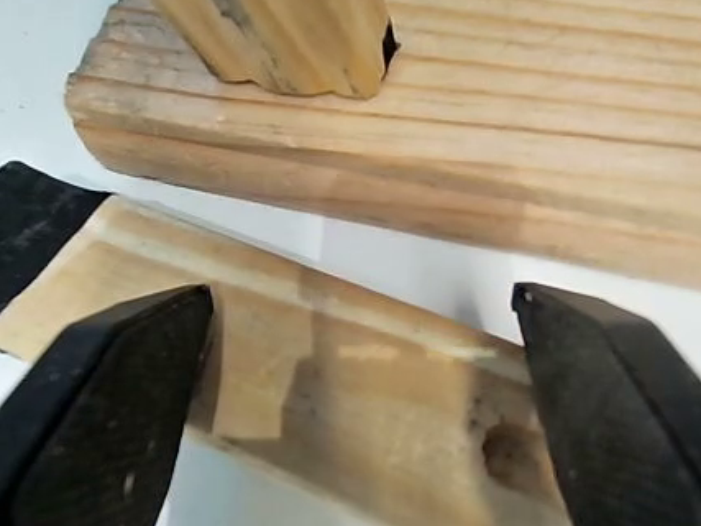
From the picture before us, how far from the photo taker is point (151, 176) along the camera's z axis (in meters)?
0.135

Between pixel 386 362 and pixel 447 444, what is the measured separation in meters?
0.020

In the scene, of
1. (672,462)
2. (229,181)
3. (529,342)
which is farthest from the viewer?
(229,181)

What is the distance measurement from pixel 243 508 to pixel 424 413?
4.0 centimetres

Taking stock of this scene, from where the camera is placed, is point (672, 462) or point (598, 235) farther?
point (598, 235)

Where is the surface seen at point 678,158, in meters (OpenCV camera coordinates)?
(0.070, -0.022, 0.102)

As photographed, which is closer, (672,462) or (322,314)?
(672,462)

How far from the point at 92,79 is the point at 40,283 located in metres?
0.050

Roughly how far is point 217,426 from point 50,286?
0.050 m

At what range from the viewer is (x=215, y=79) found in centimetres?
12.2

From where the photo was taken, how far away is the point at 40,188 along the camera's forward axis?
5.04 inches

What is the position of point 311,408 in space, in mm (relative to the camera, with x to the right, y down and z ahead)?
(-8, 29, 99)

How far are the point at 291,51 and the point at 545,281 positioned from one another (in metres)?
0.078

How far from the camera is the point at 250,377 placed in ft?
0.338

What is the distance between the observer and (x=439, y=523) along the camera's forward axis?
0.089 meters

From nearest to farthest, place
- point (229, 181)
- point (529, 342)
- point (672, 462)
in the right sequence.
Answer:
point (672, 462), point (529, 342), point (229, 181)

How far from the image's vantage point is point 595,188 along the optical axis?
3.99 inches

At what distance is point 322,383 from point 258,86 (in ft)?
0.232

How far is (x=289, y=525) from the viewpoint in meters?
0.096

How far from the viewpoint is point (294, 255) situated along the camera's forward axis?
0.126 metres

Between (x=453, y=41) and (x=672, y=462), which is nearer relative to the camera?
(x=672, y=462)

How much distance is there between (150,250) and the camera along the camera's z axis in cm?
11.7

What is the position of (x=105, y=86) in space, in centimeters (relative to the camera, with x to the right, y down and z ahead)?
(-5.8, -4.2, 12.3)
